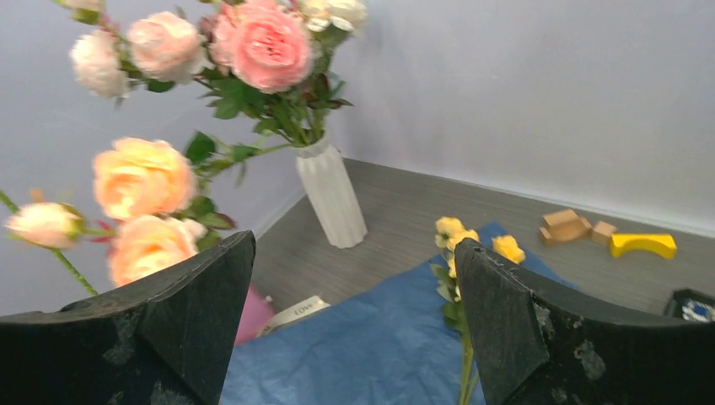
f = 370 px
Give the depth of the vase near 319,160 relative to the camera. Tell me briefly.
Along the camera's viewing axis, the vase near 319,160 is 60.7 centimeters out.
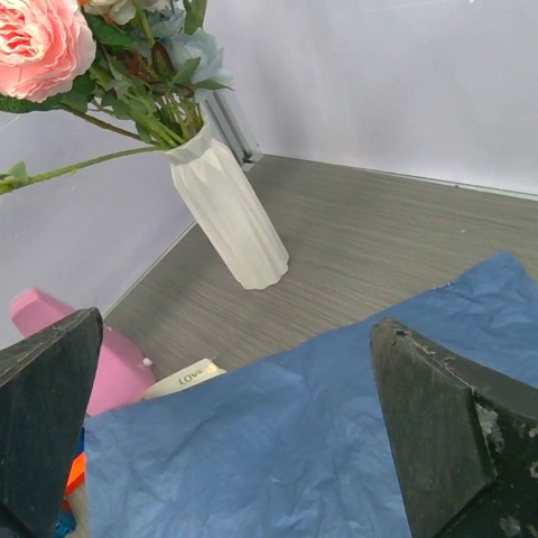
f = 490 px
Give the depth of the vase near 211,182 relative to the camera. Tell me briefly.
Along the camera's viewing axis, the vase near 211,182 is 55.6 centimeters out.
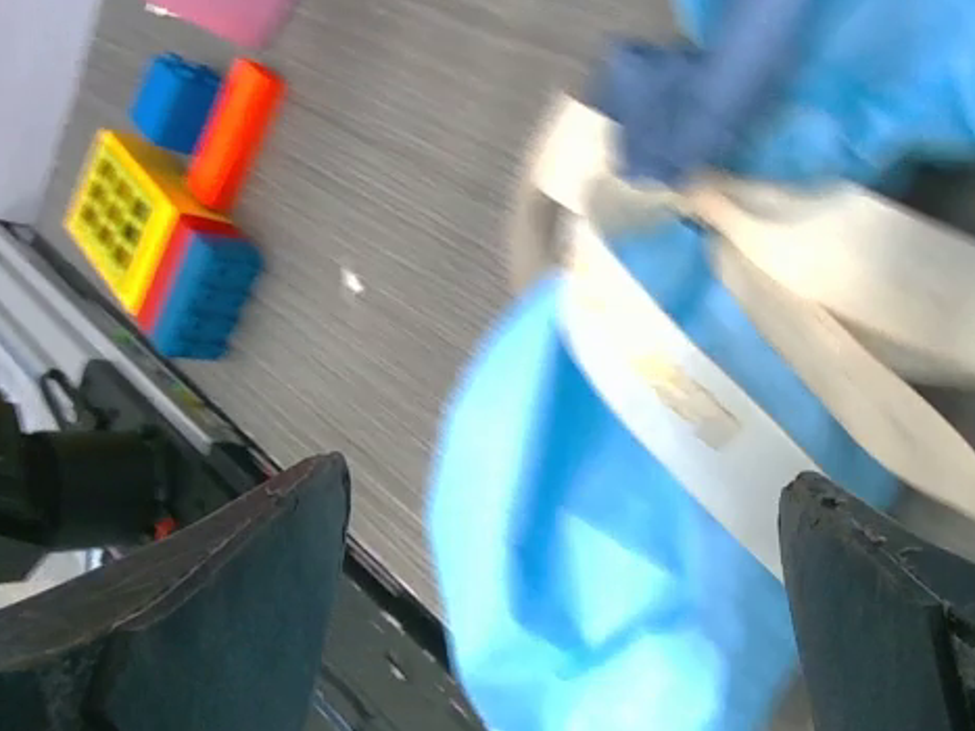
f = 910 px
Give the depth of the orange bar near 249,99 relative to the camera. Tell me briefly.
Along the camera's viewing axis, the orange bar near 249,99 is 45.1 centimeters out.
